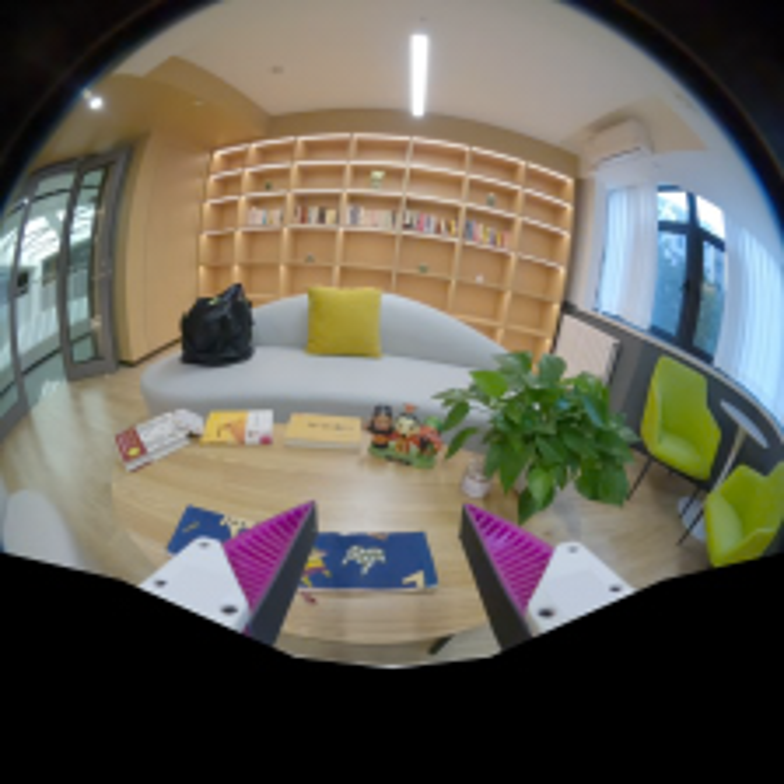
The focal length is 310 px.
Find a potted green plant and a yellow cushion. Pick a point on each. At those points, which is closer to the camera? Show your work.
Potted green plant: at (537, 421), depth ≈ 55.3 cm
Yellow cushion: at (344, 323), depth ≈ 158.4 cm
Depths: 55.3 < 158.4
Closer to the camera: potted green plant
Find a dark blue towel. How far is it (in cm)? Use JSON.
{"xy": [351, 558], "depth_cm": 48.0}
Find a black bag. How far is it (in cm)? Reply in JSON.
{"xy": [218, 330], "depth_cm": 120.8}
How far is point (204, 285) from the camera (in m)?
2.795
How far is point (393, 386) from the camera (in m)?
1.337
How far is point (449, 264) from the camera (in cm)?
292.0
